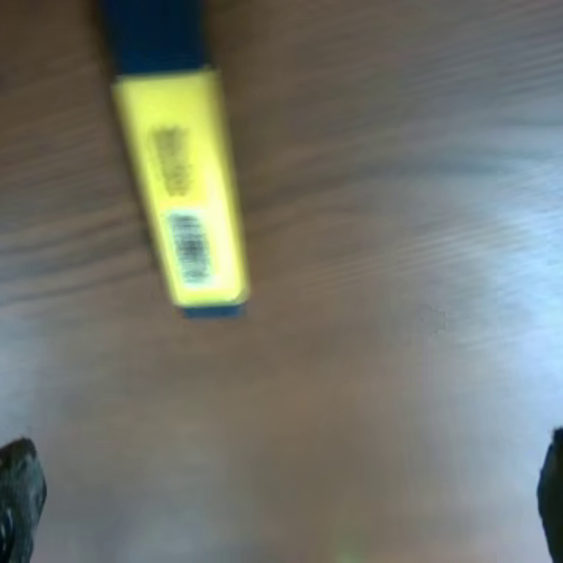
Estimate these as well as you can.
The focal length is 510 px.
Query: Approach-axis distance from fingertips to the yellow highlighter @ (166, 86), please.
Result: About 7.1cm, forward only.
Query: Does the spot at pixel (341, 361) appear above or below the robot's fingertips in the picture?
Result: The spot at pixel (341, 361) appears above the robot's fingertips in the picture.
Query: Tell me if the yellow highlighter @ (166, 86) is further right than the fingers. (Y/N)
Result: N.
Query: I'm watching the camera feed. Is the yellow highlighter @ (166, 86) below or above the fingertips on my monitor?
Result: The yellow highlighter @ (166, 86) appears above the fingertips in the camera image.
